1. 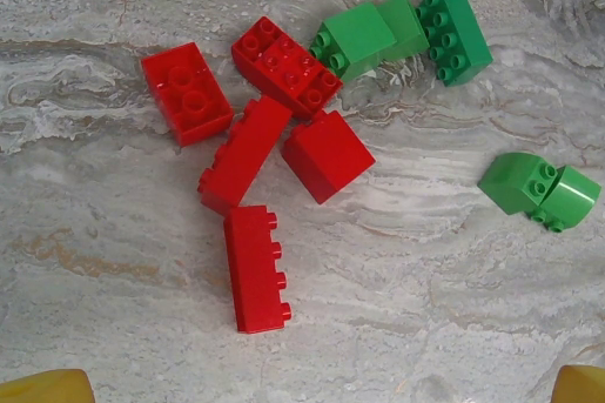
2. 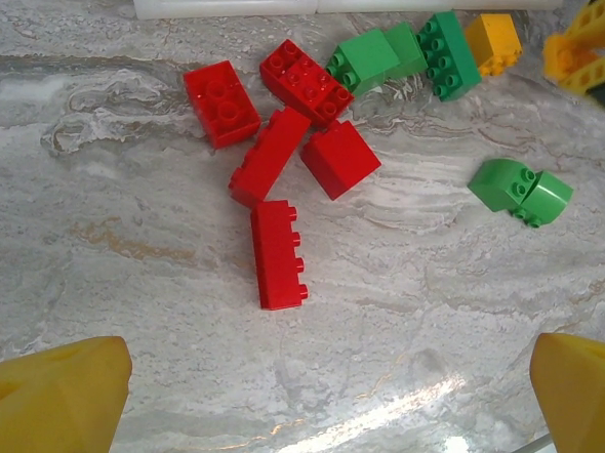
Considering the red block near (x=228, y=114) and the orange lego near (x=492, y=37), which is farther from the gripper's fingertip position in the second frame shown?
the orange lego
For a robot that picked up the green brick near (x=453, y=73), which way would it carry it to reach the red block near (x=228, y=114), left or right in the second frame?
left
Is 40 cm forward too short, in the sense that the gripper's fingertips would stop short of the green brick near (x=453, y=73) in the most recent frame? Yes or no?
no
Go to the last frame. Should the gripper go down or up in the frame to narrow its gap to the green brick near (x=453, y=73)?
up
